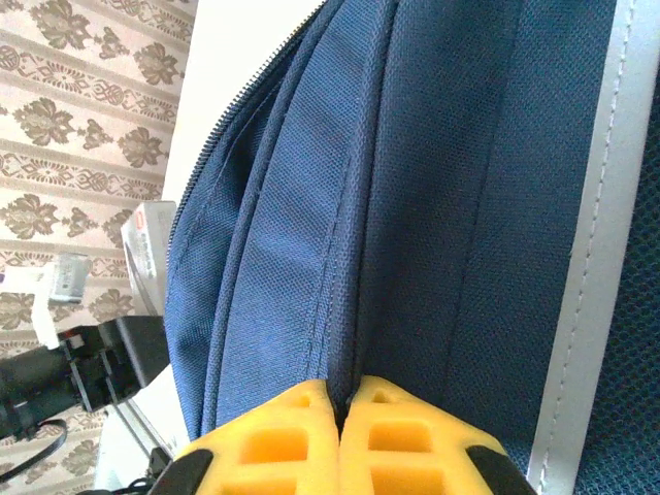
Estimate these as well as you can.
- distance camera to the blue fabric near (309, 237): 11 centimetres
- distance camera to the spot at pixel (278, 190): 11 centimetres
- distance camera to the spot at pixel (413, 446): 7 centimetres
- distance camera to the spot at pixel (78, 361): 31 centimetres
- distance camera to the spot at pixel (21, 344): 61 centimetres
